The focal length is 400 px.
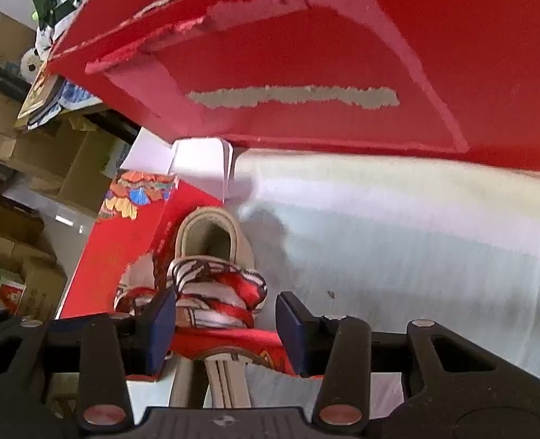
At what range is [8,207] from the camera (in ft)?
7.353

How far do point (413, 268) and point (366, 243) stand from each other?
0.028 meters

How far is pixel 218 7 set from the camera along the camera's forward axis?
122 mm

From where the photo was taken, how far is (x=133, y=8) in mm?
271

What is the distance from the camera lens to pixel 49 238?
2.171m

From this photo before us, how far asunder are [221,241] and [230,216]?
0.63 inches

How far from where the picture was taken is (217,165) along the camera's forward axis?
259 mm

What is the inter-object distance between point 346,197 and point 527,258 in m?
0.097

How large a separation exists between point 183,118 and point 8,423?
0.222 meters

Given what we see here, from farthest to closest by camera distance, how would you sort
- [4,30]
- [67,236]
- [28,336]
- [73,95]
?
[67,236], [4,30], [73,95], [28,336]

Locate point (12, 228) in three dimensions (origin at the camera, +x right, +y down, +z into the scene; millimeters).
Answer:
(-1607, 75, 2151)

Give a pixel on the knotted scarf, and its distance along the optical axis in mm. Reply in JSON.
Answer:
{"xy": [219, 291], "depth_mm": 189}

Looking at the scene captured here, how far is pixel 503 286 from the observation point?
0.144 metres

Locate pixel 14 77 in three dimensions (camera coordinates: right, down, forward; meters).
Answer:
(-0.637, -0.356, 0.814)

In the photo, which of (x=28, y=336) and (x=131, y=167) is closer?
(x=28, y=336)

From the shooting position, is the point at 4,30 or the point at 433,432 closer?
the point at 433,432

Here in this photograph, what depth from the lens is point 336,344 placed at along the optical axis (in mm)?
84

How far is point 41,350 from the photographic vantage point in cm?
7.2
